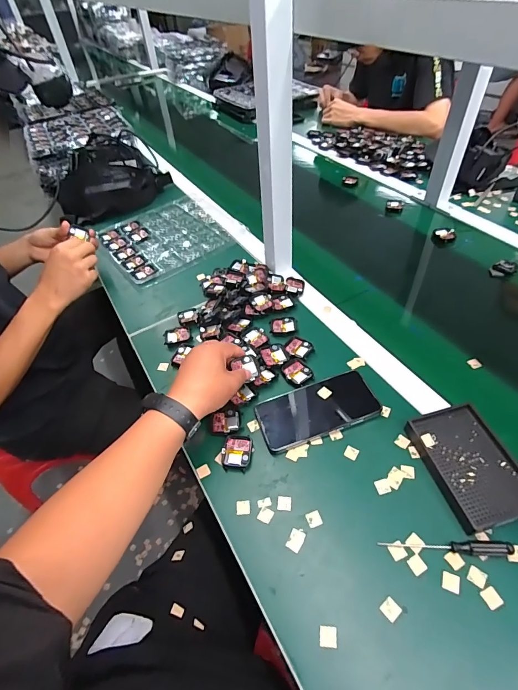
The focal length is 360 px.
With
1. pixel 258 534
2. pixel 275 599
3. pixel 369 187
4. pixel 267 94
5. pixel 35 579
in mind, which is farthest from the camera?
pixel 369 187

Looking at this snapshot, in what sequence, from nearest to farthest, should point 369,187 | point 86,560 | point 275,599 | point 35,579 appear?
point 35,579, point 86,560, point 275,599, point 369,187

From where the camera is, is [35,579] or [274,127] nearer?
[35,579]

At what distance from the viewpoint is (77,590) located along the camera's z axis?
1.066ft

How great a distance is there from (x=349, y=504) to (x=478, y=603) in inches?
5.72

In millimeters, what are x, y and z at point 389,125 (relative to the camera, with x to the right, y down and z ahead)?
(433, -729, 1196)

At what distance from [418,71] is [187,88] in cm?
116.8

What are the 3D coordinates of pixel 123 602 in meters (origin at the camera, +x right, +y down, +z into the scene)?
(-0.180, 0.343, 0.480)

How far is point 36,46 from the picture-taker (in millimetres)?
2069

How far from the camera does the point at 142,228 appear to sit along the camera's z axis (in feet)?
2.842

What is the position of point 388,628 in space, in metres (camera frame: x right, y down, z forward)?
(0.124, 0.272, 0.345)

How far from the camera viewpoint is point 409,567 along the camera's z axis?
14.78 inches

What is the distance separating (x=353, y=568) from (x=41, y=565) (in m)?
0.299

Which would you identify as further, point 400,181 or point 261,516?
point 400,181

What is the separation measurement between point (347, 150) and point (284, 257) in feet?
2.060

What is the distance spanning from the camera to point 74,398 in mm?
777

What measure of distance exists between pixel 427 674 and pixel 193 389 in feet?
1.145

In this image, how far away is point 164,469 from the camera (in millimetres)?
401

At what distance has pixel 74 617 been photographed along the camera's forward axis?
32.5cm

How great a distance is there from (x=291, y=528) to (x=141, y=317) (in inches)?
17.55

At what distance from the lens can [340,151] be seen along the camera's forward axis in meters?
1.103

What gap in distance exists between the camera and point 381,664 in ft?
1.079
